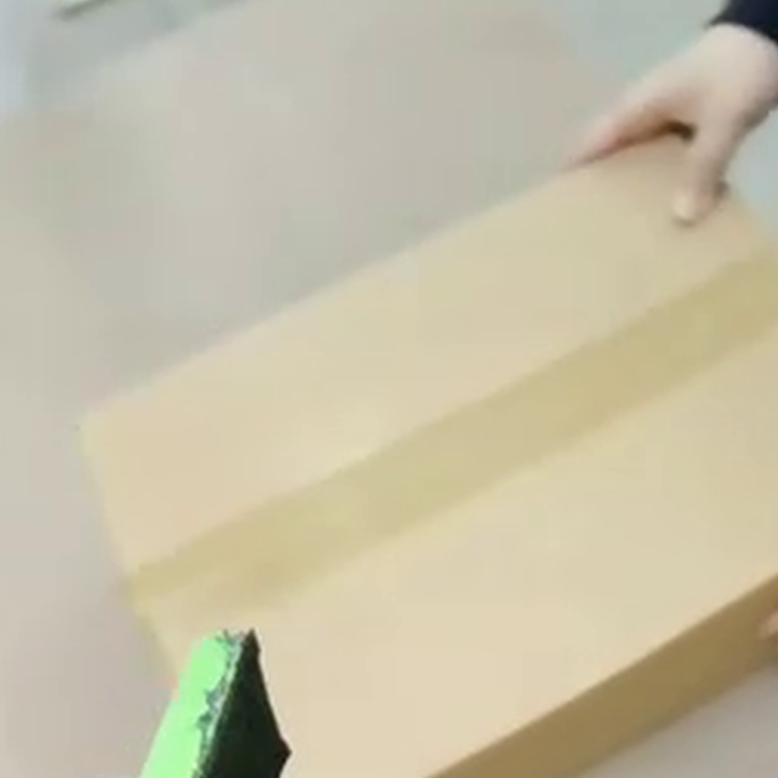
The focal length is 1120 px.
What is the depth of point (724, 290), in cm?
52.4
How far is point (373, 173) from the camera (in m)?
0.749
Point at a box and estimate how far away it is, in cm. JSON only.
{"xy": [478, 496], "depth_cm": 47.7}
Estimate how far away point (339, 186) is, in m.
0.746
